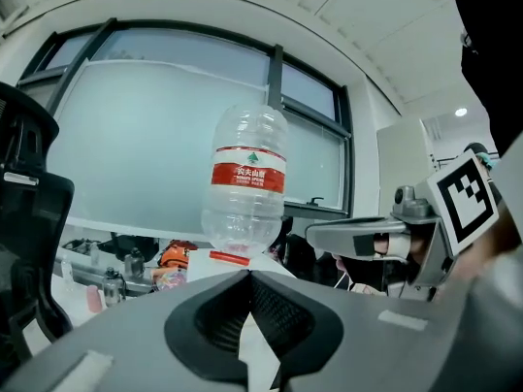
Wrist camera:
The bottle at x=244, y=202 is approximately 18.0cm in width.
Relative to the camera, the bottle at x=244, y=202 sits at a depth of 33.5cm.
